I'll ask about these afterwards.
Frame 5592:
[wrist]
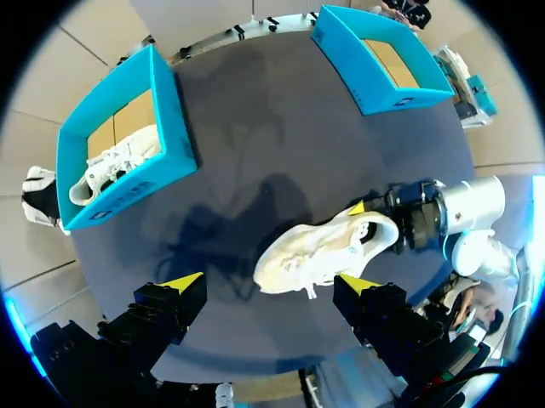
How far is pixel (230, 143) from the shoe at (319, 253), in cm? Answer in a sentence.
The Euclidean distance from pixel (230, 143) to the shoe at (319, 253) measures 27.4 centimeters.
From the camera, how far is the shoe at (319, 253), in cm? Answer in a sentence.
In this image, the depth of the shoe at (319, 253) is roughly 27.5 centimeters.
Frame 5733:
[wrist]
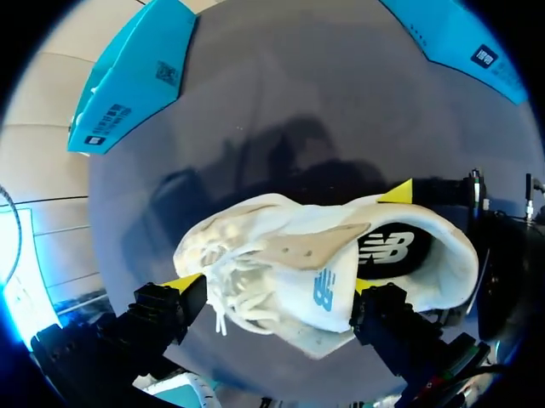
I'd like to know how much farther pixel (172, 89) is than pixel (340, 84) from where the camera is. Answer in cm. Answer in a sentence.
Along the optical axis, pixel (172, 89) lies beyond pixel (340, 84) by 5.4 centimeters.
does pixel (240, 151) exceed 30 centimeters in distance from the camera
no
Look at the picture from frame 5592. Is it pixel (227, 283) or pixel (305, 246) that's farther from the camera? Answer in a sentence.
From the camera's viewpoint, the farther of pixel (227, 283) and pixel (305, 246) is pixel (227, 283).
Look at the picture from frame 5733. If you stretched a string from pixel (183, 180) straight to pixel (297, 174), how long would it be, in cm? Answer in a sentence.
The direct distance between pixel (183, 180) and pixel (297, 174) works out to 16.2 centimeters.
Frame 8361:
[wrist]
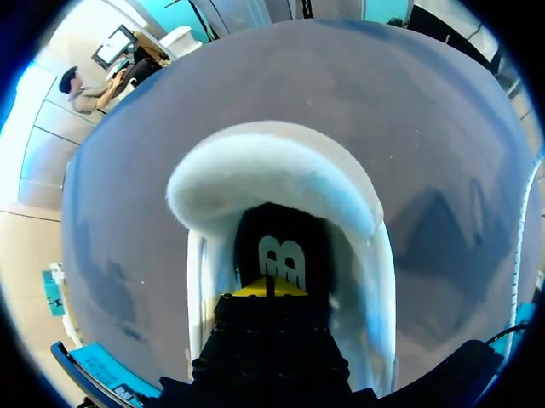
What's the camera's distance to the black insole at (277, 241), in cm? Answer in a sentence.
The black insole at (277, 241) has a depth from the camera of 9.4 centimeters.
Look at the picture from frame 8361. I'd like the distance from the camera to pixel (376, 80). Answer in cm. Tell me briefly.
The photo places pixel (376, 80) at a depth of 14.0 centimeters.
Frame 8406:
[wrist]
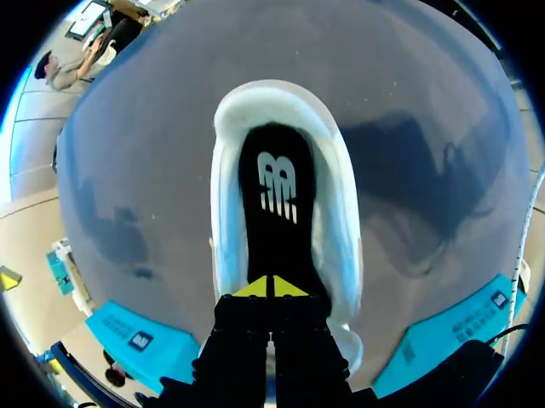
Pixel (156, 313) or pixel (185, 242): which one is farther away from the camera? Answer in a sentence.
Between pixel (185, 242) and pixel (156, 313), the one that lies farther from the camera is pixel (156, 313).
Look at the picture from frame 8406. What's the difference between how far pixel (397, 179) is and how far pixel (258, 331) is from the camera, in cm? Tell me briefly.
Depth-wise, pixel (397, 179) exceeds pixel (258, 331) by 9.3 centimeters.
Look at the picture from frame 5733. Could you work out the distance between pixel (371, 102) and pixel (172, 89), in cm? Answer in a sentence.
In the real scene, pixel (371, 102) and pixel (172, 89) are separated by 29.5 centimeters, point to point.
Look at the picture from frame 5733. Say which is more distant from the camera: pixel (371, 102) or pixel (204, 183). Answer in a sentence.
Between pixel (371, 102) and pixel (204, 183), the more distant from the lens is pixel (204, 183).
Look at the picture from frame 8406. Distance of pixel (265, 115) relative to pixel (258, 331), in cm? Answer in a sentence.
The segment joining pixel (258, 331) and pixel (265, 115) has a length of 9.1 centimeters.
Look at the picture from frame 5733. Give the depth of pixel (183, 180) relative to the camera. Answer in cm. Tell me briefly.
The camera sees pixel (183, 180) at a depth of 23.9 centimeters.
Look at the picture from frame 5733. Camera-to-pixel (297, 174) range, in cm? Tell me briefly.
Pixel (297, 174) sits 19.0 centimeters from the camera.
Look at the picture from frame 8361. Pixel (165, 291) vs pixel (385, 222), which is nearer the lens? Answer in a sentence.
Of pixel (165, 291) and pixel (385, 222), nearest the camera position is pixel (385, 222).
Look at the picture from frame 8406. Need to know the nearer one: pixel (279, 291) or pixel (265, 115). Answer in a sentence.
Of pixel (265, 115) and pixel (279, 291), the one nearer the lens is pixel (265, 115).
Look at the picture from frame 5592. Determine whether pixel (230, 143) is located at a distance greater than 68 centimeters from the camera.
no
